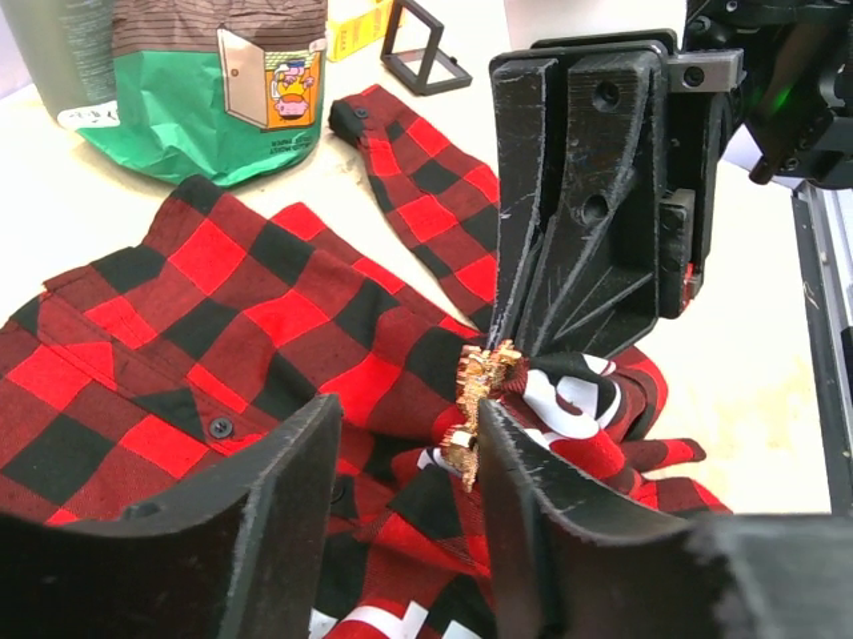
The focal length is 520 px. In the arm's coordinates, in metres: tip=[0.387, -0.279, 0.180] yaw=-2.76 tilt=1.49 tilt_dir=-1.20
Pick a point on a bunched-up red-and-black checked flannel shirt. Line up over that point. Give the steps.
Bunched-up red-and-black checked flannel shirt: pixel (164, 353)
Going straight down, the gripper lands at: (365, 550)
Error right in the picture ≈ -0.129 m
Error up in the picture ≈ 0.103 m
Picture right, in the arm's axes = (cos(yaw), sin(yaw)) = (cos(-2.76), sin(-2.76)) = (-0.928, -0.372)
Picture up, in the arm's axes = (-sin(yaw), cos(yaw)) = (0.372, -0.928)
Move = error right × picture right + error up × picture up = -0.129 × (-0.928, -0.372) + 0.103 × (0.372, -0.928) = (0.158, -0.048) m
Goal = tip + move = (0.387, -0.279) + (0.158, -0.048) = (0.545, -0.327) m
Distance to move = √(0.158² + (-0.048)²) = 0.165 m
Lined up already (within 0.02 m)? 0.165 ≥ 0.02, so no
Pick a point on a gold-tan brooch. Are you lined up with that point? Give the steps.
Gold-tan brooch: pixel (481, 373)
Going straight down, the gripper lands at: (365, 550)
Error right in the picture ≈ 0.023 m
Error up in the picture ≈ 0.014 m
Picture right, in the arm's axes = (cos(yaw), sin(yaw)) = (cos(-2.76), sin(-2.76)) = (-0.928, -0.372)
Picture up, in the arm's axes = (-sin(yaw), cos(yaw)) = (0.372, -0.928)
Move = error right × picture right + error up × picture up = 0.023 × (-0.928, -0.372) + 0.014 × (0.372, -0.928) = (-0.016, -0.022) m
Goal = tip + move = (0.387, -0.279) + (-0.016, -0.022) = (0.371, -0.301) m
Distance to move = √((-0.016)² + (-0.022)²) = 0.027 m
Lined up (within 0.02 m)? 0.027 ≥ 0.02, so no
